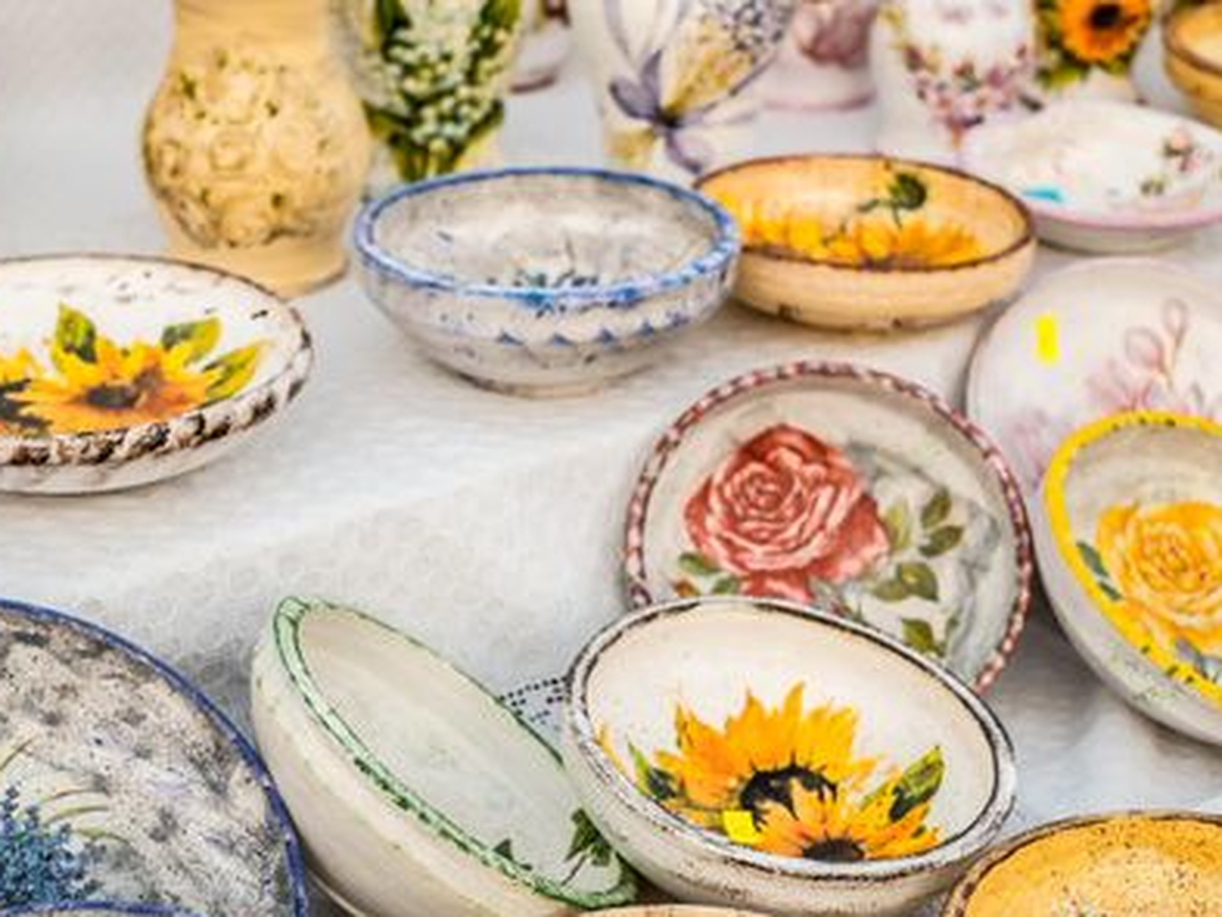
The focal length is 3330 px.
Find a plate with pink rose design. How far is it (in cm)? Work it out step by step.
Pixel: (841, 511)
Edges: (648, 461), (1030, 561)
Size in pixels = √((1030 − 648)² + (561 − 461)²) = 395 px
Actual size ≈ 21.0 cm
Depth = focal length × actual size ÷ size in pixels = 3330 × 21.0 ÷ 395 = 177.0 cm
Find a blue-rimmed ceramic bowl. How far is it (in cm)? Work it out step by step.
Pixel: (545, 271)
Edges: (362, 271), (735, 268)
Size in pixels = √((735 − 362)² + (271 − 268)²) = 373 px
Actual size ≈ 20.2 cm
Depth = focal length × actual size ÷ size in pixels = 3330 × 20.2 ÷ 373 = 180.3 cm
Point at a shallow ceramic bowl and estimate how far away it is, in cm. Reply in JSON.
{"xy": [82, 405], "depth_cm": 165.6}
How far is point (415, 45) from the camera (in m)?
1.878
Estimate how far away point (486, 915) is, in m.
1.464
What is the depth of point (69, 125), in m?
2.079
